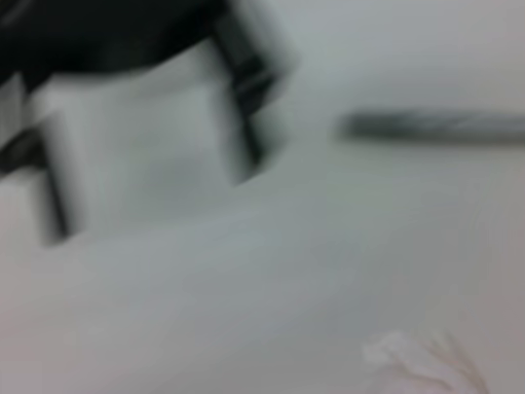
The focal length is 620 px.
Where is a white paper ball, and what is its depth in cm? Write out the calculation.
Location: (416, 363)
Endpoints: (364, 363), (473, 363)
Size in the image = 473 - 364 = 109 px
Real size ≈ 4.3 cm
Distance = focal length · real size / size in the image = 620 · 4.3 / 109 = 24.5 cm
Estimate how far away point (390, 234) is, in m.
0.28
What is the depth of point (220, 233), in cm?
29.5
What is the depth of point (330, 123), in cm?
32.2
